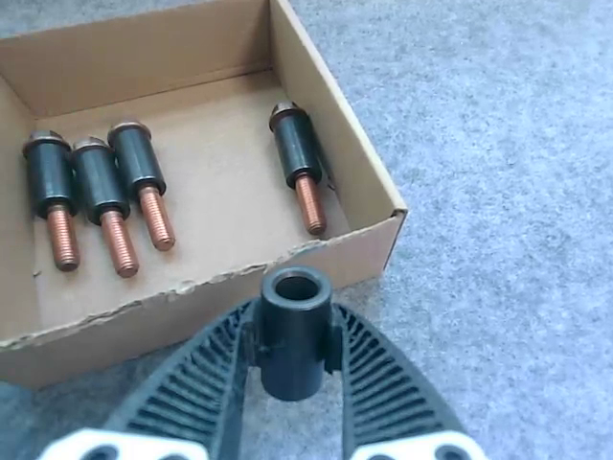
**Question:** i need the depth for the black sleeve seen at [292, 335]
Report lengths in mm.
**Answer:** 113

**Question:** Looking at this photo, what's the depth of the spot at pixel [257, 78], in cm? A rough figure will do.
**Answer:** 26

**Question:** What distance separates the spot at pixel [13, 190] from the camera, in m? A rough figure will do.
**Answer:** 0.19

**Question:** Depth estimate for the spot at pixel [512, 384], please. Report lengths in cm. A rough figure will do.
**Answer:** 17

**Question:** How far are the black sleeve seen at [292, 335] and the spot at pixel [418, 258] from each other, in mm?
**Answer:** 105

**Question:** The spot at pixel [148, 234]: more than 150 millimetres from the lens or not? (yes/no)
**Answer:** yes

